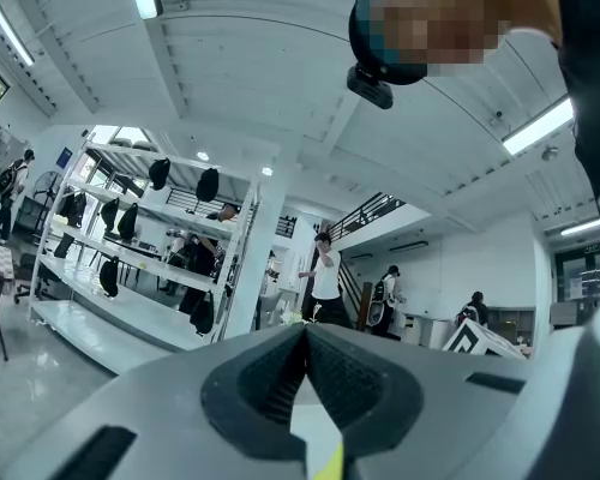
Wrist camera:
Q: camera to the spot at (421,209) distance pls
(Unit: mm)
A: Estimated at 2434 millimetres.
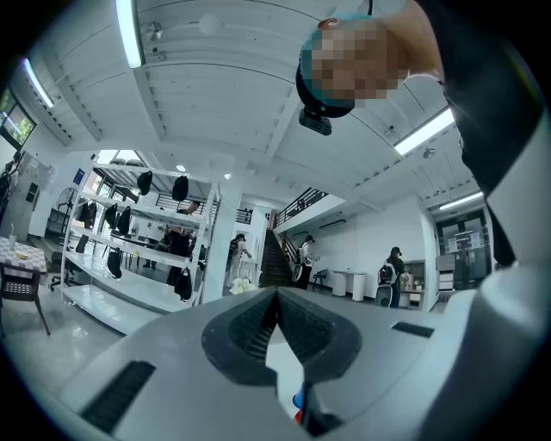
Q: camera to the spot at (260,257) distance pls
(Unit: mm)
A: Estimated at 3624 millimetres.
